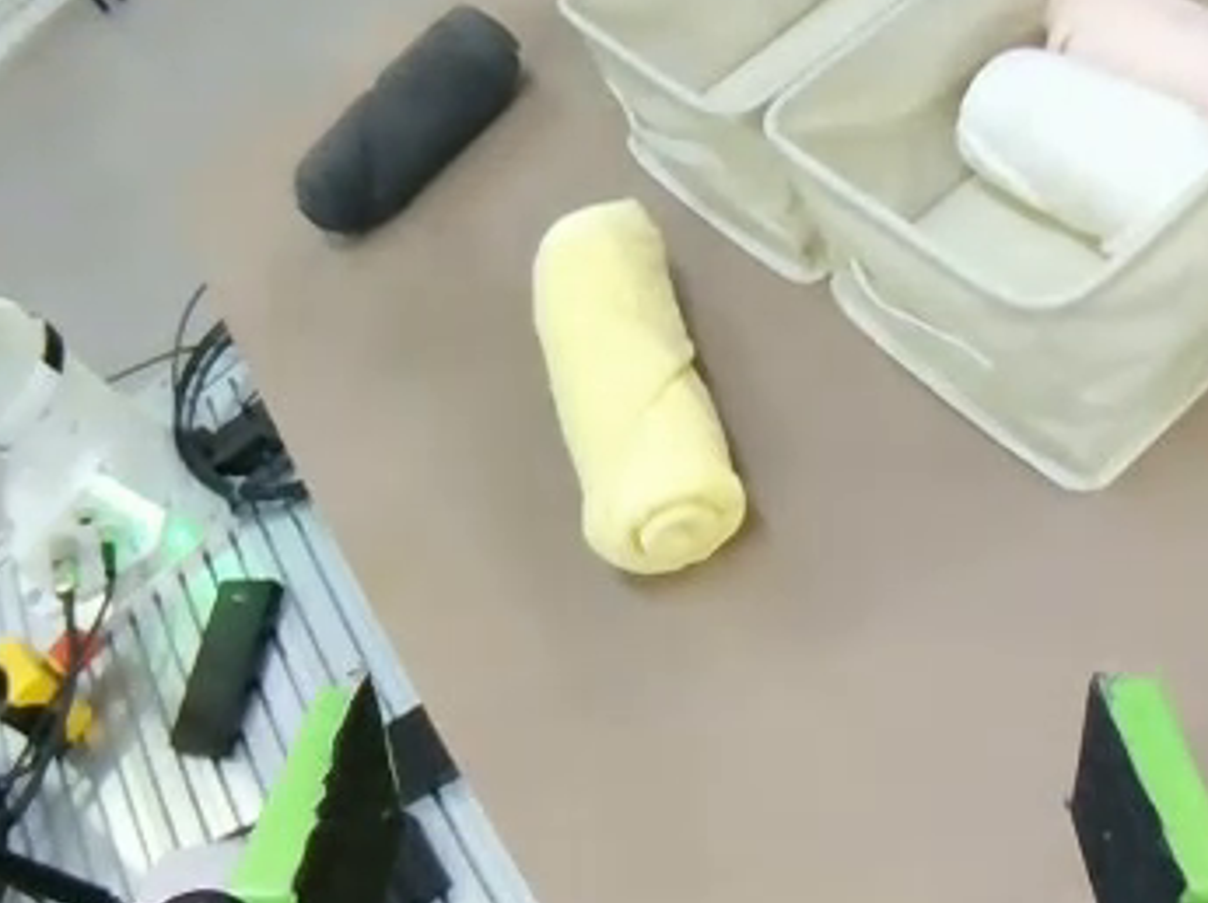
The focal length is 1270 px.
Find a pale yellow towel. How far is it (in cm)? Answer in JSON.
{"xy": [663, 502], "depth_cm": 62.6}
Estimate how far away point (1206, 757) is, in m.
0.519
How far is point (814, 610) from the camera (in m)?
0.638
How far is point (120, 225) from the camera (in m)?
2.785
